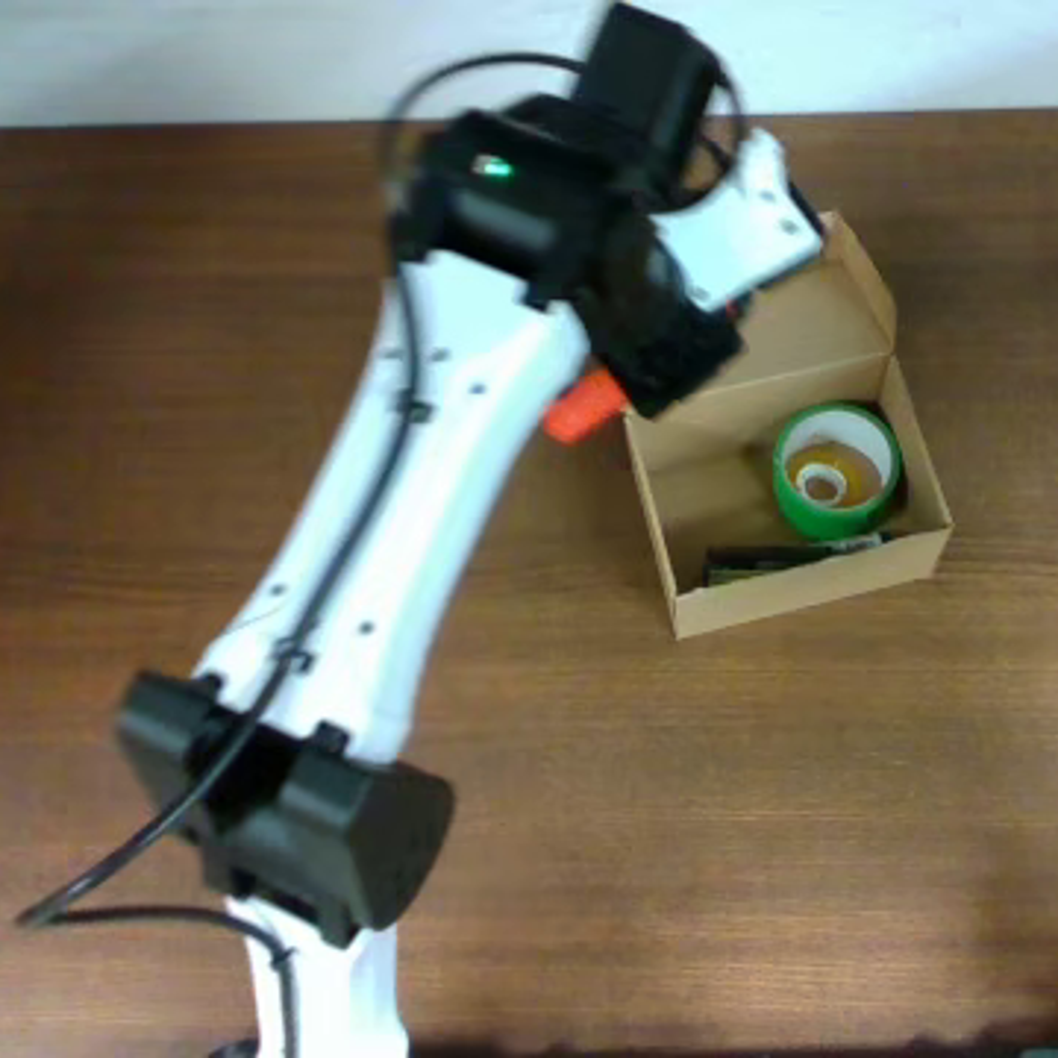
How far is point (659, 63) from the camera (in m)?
0.54
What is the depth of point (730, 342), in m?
0.65
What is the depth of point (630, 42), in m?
0.54
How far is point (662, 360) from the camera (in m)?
0.66
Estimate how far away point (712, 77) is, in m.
0.57
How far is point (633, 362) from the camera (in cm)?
65.8
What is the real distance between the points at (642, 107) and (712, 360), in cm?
14.6
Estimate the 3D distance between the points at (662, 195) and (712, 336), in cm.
8.0
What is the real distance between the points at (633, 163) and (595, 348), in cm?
14.2
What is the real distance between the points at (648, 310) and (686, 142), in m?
0.08
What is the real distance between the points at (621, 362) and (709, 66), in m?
0.15
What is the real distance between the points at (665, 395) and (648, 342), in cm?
2.9
